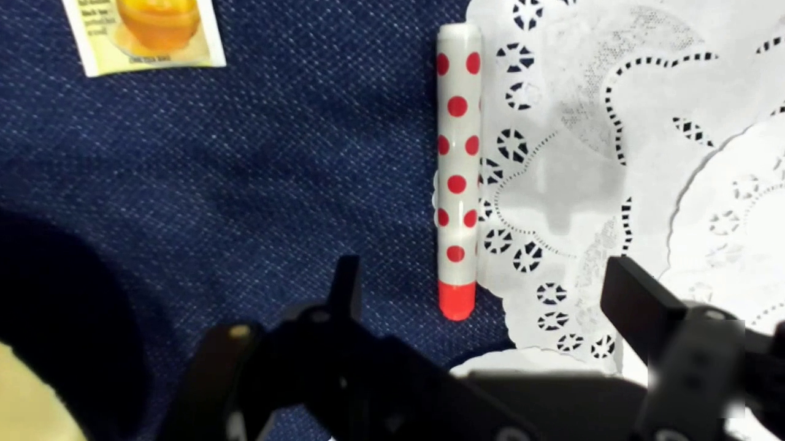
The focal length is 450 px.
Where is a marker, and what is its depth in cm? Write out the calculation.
Position in the image: (459, 41)
Edge pixels: (438, 171), (479, 171)
Span in pixels = 479 − 438 = 41 px
True span ≈ 1.6 cm
Depth = focal length × true span ÷ span in pixels = 450 × 1.6 ÷ 41 = 17.6 cm
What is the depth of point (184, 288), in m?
0.21
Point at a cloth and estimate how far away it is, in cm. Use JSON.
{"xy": [243, 170], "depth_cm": 19.1}
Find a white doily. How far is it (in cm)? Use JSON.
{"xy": [628, 83], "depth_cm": 18.0}
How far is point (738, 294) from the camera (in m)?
0.21
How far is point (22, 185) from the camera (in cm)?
19.2
